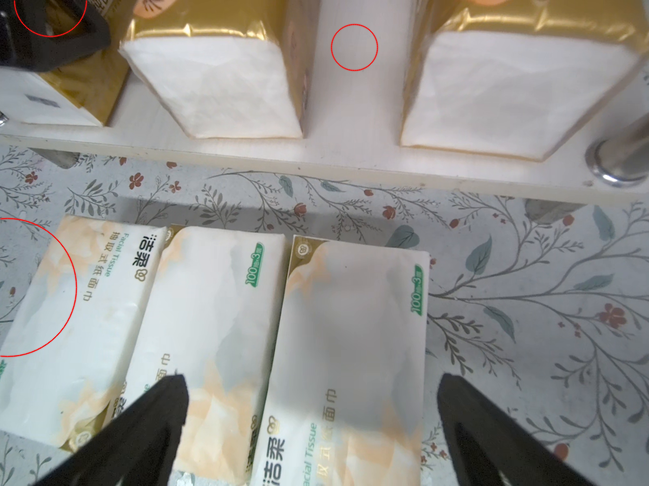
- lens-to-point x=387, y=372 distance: 5.9 inches
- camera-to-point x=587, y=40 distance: 4.1 inches
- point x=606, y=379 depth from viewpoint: 7.6 inches
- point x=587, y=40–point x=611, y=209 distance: 7.1 inches
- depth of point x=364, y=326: 6.2 inches
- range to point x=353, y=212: 9.5 inches
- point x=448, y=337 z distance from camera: 8.2 inches
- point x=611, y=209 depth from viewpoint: 8.9 inches
